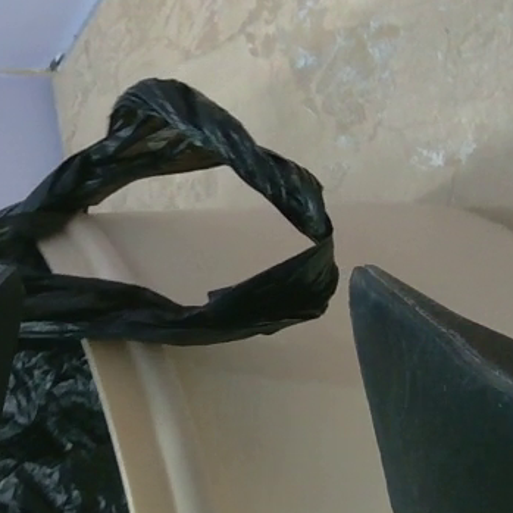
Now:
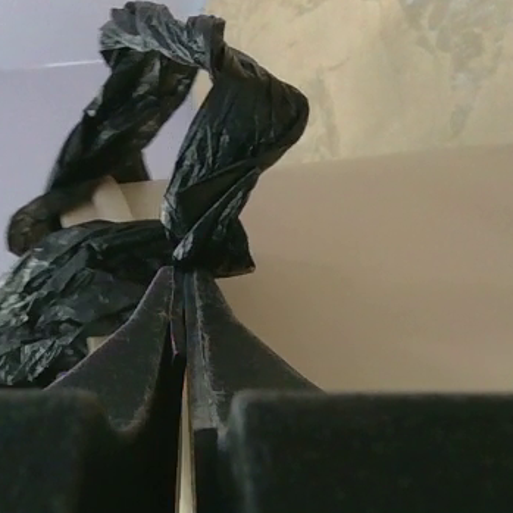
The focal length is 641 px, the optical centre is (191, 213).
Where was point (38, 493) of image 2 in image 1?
on the gripper
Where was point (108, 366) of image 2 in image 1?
on the gripper
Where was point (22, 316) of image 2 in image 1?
moved
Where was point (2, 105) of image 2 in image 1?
out of view
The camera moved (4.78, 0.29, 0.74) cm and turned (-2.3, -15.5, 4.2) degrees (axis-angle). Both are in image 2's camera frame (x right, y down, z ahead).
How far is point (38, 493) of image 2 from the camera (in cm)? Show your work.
Match in image 1: it moves with the camera, so can't triangulate
Depth ≈ 3.1 cm
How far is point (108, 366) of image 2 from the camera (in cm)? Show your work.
Match in image 1: it moves with the camera, so can't triangulate
Depth ≈ 8.7 cm
